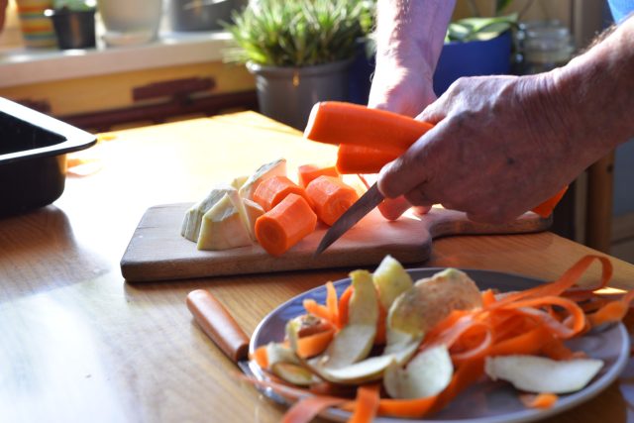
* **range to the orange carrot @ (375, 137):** 1.0 meters
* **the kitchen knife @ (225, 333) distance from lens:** 1.0 meters
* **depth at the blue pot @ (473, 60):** 1.6 meters
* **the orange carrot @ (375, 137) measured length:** 0.2 meters
